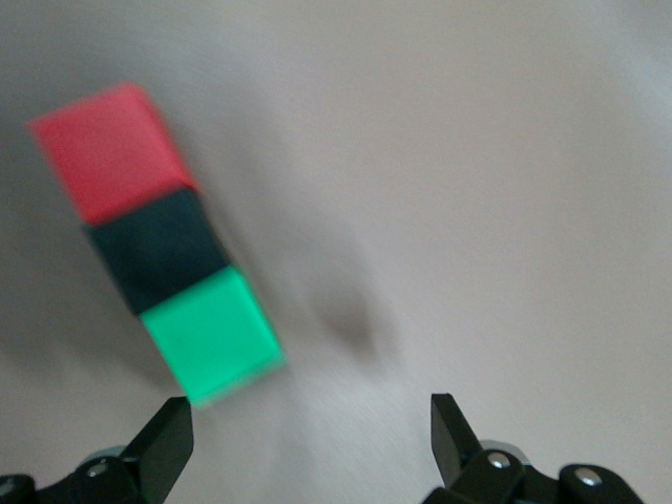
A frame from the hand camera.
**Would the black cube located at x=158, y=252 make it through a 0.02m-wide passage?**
no

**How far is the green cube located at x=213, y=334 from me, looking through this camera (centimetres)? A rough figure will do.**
Looking through the camera, the green cube located at x=213, y=334 is about 13cm away.

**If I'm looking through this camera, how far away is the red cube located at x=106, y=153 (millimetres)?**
The red cube located at x=106, y=153 has a depth from the camera of 127mm.

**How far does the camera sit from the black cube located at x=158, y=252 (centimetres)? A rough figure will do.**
The black cube located at x=158, y=252 is at a depth of 13cm.

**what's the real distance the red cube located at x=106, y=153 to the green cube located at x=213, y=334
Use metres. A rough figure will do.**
The red cube located at x=106, y=153 and the green cube located at x=213, y=334 sit about 0.07m from each other.

